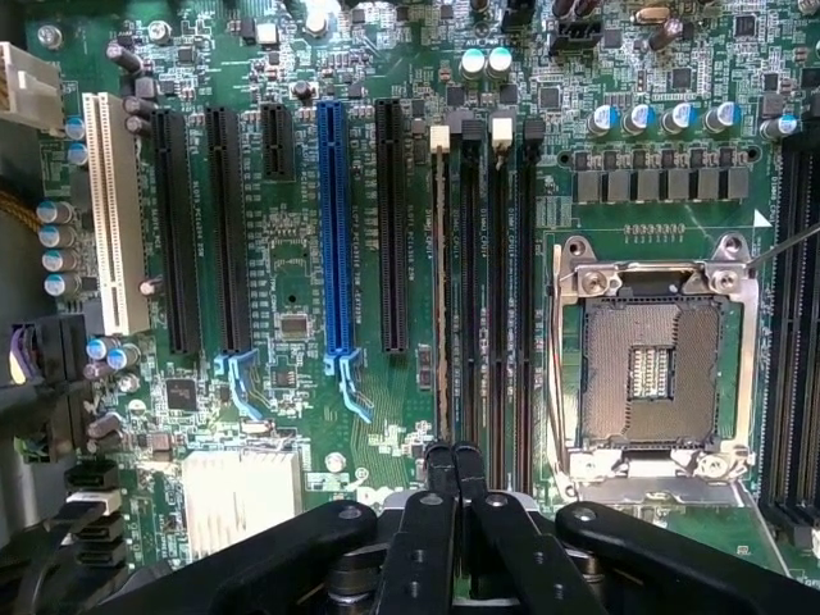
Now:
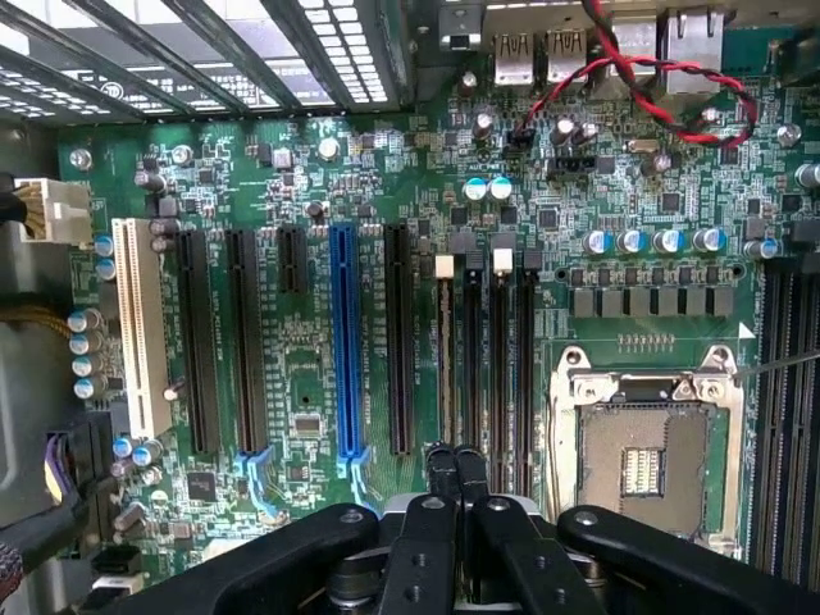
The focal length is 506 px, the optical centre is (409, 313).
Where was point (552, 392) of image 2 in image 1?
[555, 286]
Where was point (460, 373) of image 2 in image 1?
[457, 266]
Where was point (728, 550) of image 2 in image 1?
[741, 457]
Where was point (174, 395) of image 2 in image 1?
[151, 289]
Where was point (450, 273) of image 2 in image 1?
[445, 146]
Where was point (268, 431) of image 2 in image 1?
[252, 332]
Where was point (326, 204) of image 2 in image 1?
[314, 84]
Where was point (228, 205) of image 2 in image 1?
[210, 87]
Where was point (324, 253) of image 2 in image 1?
[312, 137]
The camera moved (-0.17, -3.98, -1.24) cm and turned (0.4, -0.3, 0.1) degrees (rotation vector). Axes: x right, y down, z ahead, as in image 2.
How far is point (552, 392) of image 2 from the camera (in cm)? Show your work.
Match in image 1: (555, 286)
Lens distortion: small
Without the rotation = (555, 286) rotated by (-0.4, 0.3, -0.1) degrees = (558, 289)
Parallax in y = 289 - 392 = -103 px
Pixels from centre = 289 - 313 = -24 px
Depth = (focal length × move down - pixels from centre × move ahead) / parallax = (506 × (-3.98) - (-24) × (-1.24)) / (-103) = (-2013.88 - 29.76) / (-103) = -2043.64 / (-103) = 19.8 cm
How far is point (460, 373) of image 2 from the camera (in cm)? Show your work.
Match in image 1: (457, 266)
Lens distortion: small
Without the rotation = (457, 266) rotated by (-0.4, 0.3, -0.1) degrees = (460, 269)
Parallax in y = 269 - 373 = -104 px
Pixels from centre = 269 - 313 = -44 px
Depth = (focal length × move down - pixels from centre × move ahead) / parallax = (506 × (-3.98) - (-44) × (-1.24)) / (-104) = (-2013.88 - 54.56) / (-104) = -2068.44 / (-104) = 19.9 cm
